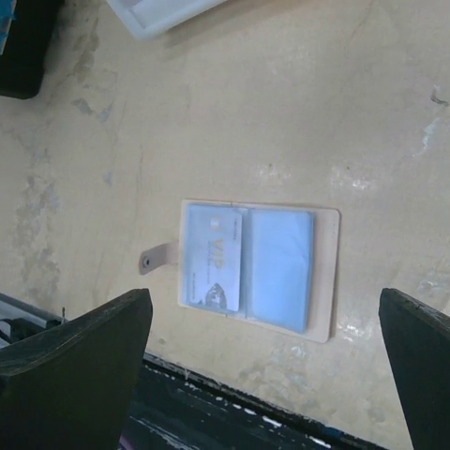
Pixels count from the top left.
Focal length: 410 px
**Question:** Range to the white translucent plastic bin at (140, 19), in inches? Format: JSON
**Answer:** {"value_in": 14}

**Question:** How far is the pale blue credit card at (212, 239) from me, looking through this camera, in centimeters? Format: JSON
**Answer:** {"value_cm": 37}

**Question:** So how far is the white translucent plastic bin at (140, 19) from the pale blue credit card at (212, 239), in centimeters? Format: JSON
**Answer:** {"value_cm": 21}

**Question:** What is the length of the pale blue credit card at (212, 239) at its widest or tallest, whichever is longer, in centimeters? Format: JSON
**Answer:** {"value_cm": 10}

